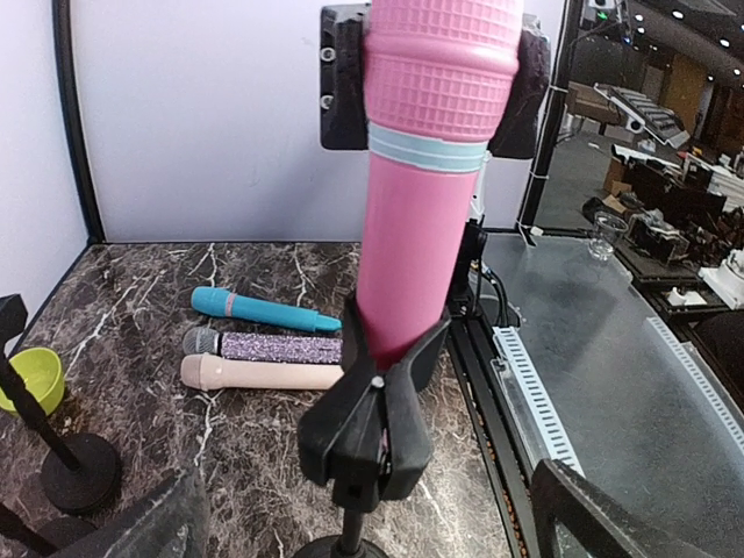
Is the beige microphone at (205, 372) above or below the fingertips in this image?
above

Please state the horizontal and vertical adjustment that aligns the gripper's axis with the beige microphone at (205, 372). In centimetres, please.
19.9 centimetres to the left and 20.3 centimetres down

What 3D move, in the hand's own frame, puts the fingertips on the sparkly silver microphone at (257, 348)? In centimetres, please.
14.1 centimetres to the left, 19.7 centimetres down and 36.2 centimetres forward

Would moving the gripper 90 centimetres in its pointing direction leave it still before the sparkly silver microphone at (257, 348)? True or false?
false

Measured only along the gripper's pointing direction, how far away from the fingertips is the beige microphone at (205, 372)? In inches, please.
approximately 12.2 inches

